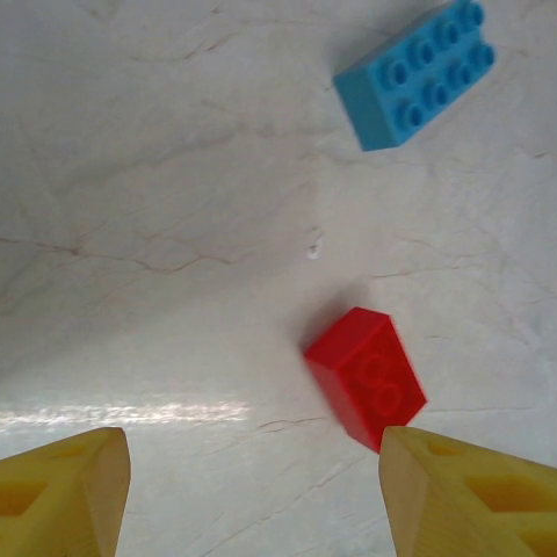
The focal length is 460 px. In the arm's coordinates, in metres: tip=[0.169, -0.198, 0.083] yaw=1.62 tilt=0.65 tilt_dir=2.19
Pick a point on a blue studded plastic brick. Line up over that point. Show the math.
Blue studded plastic brick: at (410, 78)
Where the gripper would land: (142, 366)
Gap right in the picture ≈ 0.091 m
Gap up in the picture ≈ 0.097 m
Picture right, in the arm's axes = (cos(yaw), sin(yaw)) = (cos(1.62), sin(1.62)) = (-0.049, 0.999)
Picture up, in the arm's axes = (-sin(yaw), cos(yaw)) = (-0.999, -0.049)
Move = gap right * picture right + gap up * picture up = 0.091 * (-0.049, 0.999) + 0.097 * (-0.999, -0.049) = (-0.101, 0.086) m
New position = tip + move = (0.169, -0.198) + (-0.101, 0.086) = (0.068, -0.112) m
Distance to move = sqrt((-0.101)^2 + 0.086^2) = 0.133 m
Lined up before moving (within 0.02 m)? 0.133 >= 0.02, so no
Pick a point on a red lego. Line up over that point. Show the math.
Red lego: at (357, 362)
Where the gripper would land: (142, 366)
Gap right in the picture ≈ 0.073 m
Gap up in the picture ≈ -0.005 m
Picture right, in the arm's axes = (cos(yaw), sin(yaw)) = (cos(1.62), sin(1.62)) = (-0.049, 0.999)
Picture up, in the arm's axes = (-sin(yaw), cos(yaw)) = (-0.999, -0.049)
Move = gap right * picture right + gap up * picture up = 0.073 * (-0.049, 0.999) + (-0.005) * (-0.999, -0.049) = (0.001, 0.073) m
New position = tip + move = (0.169, -0.198) + (0.001, 0.073) = (0.170, -0.125) m
Distance to move = sqrt(0.001^2 + 0.073^2) = 0.073 m
Lined up before moving (within 0.02 m)? 0.073 >= 0.02, so no
